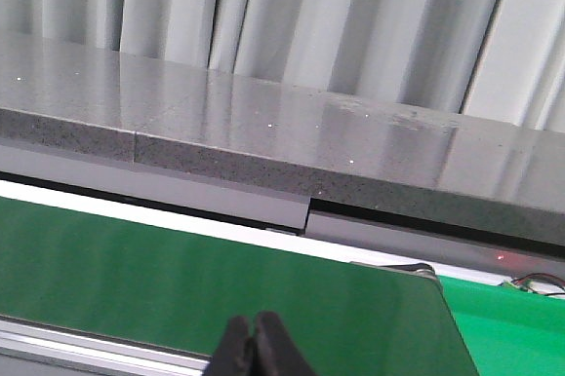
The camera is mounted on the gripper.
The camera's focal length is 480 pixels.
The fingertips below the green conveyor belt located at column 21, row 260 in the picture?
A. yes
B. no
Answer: A.
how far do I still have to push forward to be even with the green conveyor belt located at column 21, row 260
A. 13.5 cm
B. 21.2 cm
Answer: B.
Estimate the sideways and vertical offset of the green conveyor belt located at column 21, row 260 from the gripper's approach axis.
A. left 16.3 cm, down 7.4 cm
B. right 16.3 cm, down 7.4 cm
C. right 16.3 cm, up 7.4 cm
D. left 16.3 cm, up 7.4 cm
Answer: A.
